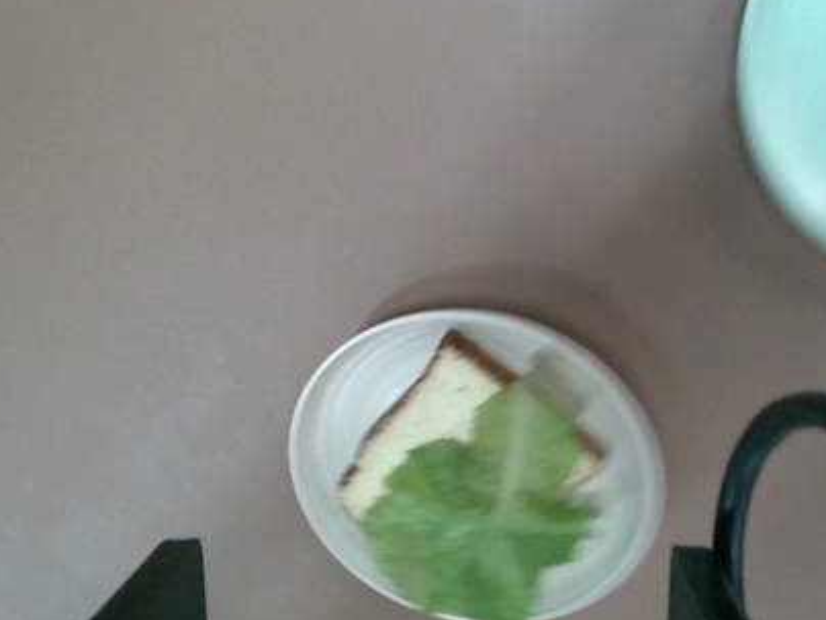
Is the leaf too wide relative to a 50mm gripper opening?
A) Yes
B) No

A

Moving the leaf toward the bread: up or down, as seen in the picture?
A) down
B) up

B

